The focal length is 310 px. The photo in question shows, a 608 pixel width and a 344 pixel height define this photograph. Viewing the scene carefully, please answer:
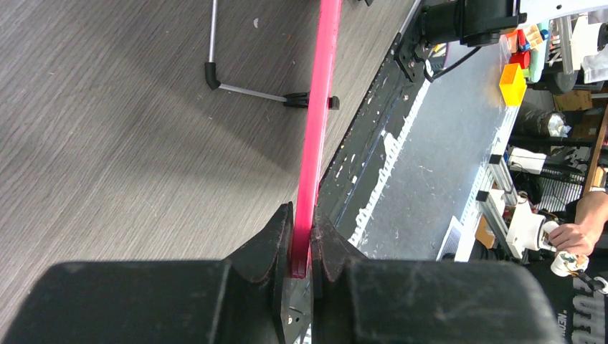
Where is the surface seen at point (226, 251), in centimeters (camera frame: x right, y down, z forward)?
(-8.6, 8.7, 34.8)

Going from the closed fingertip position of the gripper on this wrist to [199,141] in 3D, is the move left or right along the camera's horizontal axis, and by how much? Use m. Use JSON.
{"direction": "left", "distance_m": 0.102}

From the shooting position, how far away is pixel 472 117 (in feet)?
2.403

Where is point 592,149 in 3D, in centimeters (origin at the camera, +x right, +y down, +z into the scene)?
(230.3, -19.5, 244.2)

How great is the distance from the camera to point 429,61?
0.563 metres

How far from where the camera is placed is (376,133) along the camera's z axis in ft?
1.627

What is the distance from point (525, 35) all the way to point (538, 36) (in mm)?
31

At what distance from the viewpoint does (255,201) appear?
0.364 meters

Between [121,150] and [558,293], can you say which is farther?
[558,293]

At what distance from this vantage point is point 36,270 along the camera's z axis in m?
0.239

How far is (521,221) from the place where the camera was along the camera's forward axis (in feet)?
3.156

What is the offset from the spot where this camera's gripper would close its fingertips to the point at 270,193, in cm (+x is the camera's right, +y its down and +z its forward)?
(-3.7, 0.6, 22.7)

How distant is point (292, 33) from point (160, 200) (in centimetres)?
23.7

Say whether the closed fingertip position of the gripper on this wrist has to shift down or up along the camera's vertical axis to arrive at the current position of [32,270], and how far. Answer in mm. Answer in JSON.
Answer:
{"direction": "down", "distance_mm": 57}

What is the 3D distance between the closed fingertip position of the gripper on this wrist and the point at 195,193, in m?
0.197

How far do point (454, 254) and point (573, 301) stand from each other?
0.517 meters

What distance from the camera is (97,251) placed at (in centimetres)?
26.5

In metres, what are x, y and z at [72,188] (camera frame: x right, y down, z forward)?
(-0.186, 0.011, 0.247)

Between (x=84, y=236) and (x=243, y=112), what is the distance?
187mm

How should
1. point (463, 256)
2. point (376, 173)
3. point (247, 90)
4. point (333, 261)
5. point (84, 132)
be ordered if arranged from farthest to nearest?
point (463, 256), point (376, 173), point (247, 90), point (84, 132), point (333, 261)

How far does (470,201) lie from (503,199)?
0.229m

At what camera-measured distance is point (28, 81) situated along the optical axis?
0.221 m

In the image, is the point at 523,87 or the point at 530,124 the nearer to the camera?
the point at 523,87

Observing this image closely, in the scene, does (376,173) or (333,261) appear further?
(376,173)

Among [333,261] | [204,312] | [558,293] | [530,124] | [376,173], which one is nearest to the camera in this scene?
[204,312]

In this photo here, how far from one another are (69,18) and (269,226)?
24.4 cm

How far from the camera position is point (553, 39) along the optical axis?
118.7cm
